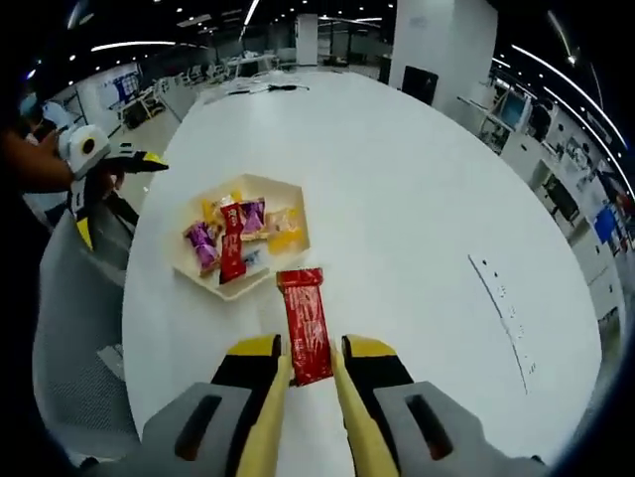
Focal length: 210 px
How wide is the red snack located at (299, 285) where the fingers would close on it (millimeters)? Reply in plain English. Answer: From the image, the width of the red snack located at (299, 285) is estimated at 26mm.
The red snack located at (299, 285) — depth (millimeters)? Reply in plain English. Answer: The distance from the camera to the red snack located at (299, 285) is 155mm.
